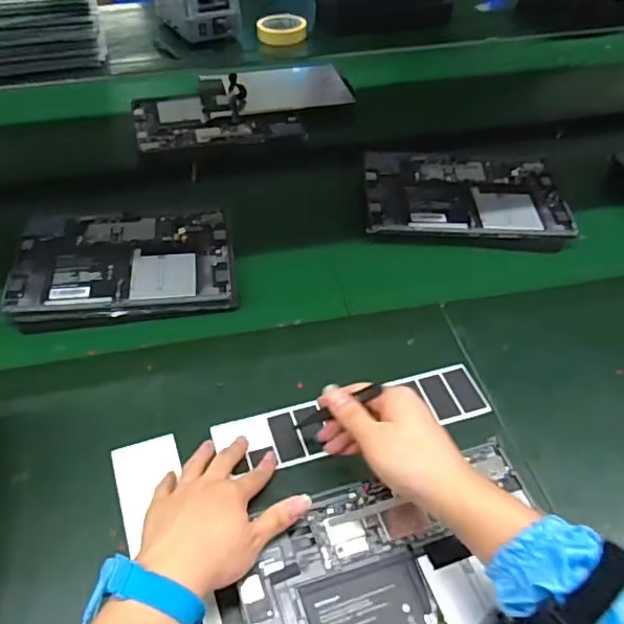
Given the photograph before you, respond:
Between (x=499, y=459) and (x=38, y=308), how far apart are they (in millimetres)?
486

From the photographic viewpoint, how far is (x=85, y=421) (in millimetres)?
542

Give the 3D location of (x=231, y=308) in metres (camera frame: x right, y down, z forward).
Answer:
(-0.092, -0.004, 0.644)

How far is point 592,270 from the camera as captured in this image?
28.84 inches

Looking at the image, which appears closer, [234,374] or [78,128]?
[234,374]

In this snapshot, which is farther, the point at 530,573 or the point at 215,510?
the point at 215,510

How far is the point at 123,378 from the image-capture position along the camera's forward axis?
582 mm

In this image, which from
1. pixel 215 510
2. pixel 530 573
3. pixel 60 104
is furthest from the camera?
pixel 60 104

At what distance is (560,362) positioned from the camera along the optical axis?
0.637 m

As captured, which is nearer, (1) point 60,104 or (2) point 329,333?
(2) point 329,333

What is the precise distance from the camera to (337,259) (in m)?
0.748

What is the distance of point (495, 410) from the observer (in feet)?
1.931

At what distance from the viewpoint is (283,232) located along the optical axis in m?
0.810

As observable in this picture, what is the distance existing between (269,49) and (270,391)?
0.842 meters

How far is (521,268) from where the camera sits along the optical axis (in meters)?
0.747

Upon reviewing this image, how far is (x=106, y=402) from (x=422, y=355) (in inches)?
12.88

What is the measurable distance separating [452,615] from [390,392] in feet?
0.689

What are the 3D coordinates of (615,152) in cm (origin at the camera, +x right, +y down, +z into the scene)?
(42.3, -22.6, 88.4)

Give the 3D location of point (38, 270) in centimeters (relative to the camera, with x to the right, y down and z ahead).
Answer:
(-31.9, -4.8, 64.4)

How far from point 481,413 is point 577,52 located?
93.6 cm

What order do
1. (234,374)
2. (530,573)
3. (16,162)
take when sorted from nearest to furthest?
(530,573)
(234,374)
(16,162)

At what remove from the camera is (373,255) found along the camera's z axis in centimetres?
76.9

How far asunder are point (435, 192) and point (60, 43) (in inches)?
27.96
